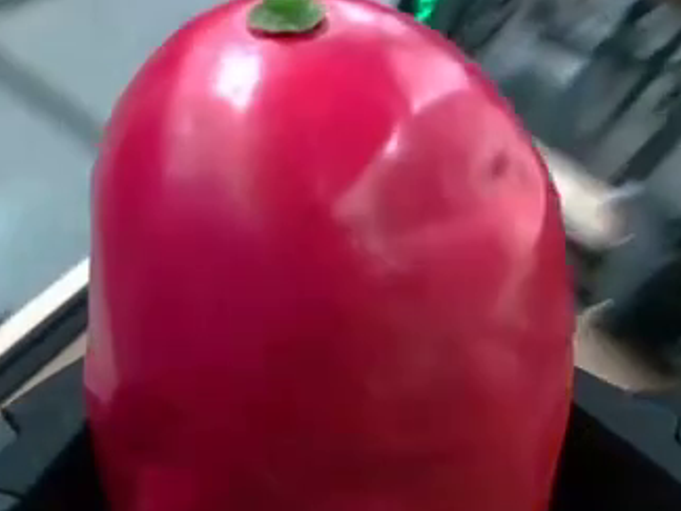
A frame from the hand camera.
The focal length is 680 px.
How much farther than the point at (385, 270) is the point at (597, 101) from the camera (m)?
2.344 m

How far into the scene is the point at (160, 354), counting from the camera (m)?
0.065 m

what depth is the point at (421, 387) at
Give it in m.
0.065 m

Depth estimate for the point at (648, 89), please. Give it in m.
2.352 m

